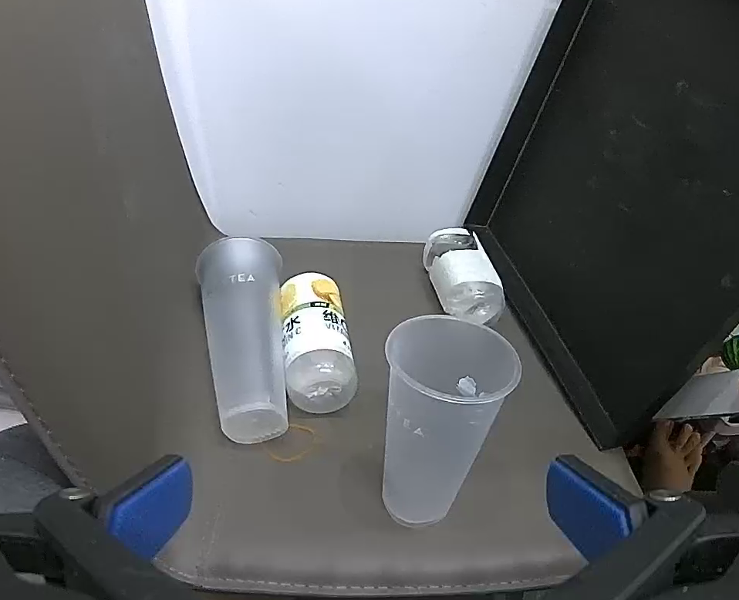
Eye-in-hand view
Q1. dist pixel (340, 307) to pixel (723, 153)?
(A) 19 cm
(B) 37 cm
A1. B

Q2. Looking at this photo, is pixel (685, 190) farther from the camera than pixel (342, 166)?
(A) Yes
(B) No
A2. B

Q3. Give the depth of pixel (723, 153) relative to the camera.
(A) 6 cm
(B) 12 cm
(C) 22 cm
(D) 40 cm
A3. D

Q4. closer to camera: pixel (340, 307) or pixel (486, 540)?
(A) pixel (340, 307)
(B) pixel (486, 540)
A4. B

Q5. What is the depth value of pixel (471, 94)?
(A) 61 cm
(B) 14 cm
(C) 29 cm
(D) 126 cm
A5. A

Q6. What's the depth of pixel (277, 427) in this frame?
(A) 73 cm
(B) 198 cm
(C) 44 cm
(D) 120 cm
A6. C

